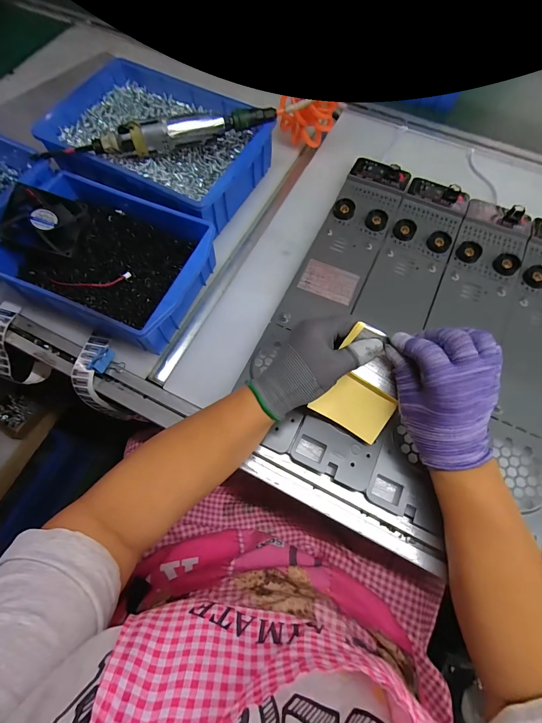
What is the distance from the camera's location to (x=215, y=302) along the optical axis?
48.2 centimetres

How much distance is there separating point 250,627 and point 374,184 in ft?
1.860

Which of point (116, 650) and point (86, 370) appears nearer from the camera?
point (116, 650)

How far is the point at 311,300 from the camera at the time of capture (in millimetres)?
456

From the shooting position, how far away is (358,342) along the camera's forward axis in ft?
1.143

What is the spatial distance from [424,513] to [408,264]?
1.056ft

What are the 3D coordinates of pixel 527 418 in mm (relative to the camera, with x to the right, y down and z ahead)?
(301, 67, 393)

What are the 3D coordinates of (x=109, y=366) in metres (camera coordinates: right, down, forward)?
(-0.206, 0.007, 0.428)

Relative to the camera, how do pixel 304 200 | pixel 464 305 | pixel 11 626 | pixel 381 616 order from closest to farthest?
1. pixel 11 626
2. pixel 381 616
3. pixel 464 305
4. pixel 304 200

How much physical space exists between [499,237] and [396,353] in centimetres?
30.1

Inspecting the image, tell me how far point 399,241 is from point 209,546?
1.690 ft

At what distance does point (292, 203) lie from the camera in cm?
52.7

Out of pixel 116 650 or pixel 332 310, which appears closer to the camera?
pixel 116 650

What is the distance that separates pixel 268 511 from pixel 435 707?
0.293 metres

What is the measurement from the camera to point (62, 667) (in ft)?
0.664

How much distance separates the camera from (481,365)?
0.950ft

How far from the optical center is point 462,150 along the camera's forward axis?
539 millimetres

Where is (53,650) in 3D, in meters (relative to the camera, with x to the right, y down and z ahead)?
(-0.134, 0.178, 0.207)

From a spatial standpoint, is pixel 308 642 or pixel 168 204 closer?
pixel 308 642

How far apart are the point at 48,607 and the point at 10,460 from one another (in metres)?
0.816

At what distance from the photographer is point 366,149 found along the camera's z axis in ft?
1.809

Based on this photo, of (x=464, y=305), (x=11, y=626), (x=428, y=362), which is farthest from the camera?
(x=464, y=305)

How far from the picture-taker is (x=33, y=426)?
87.9 cm
